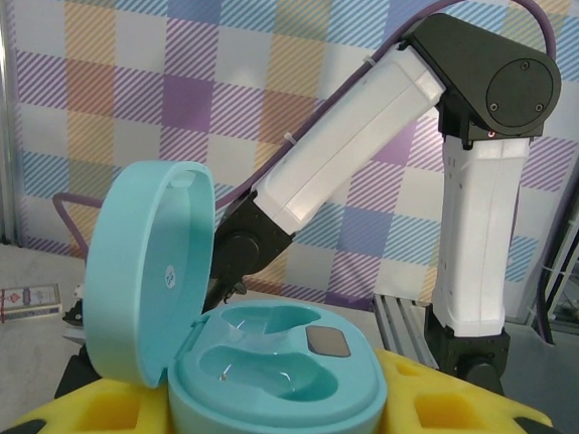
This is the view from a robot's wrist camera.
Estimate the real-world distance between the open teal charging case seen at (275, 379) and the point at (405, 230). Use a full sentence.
From the open teal charging case seen at (275, 379) to the point at (405, 230) it is 69.5 cm.
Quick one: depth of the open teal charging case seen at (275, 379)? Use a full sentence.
In this image, the depth of the open teal charging case seen at (275, 379) is roughly 7.3 cm.
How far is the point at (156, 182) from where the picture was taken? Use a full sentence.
Measured from the camera, the point at (156, 182) is 6.5 cm away.
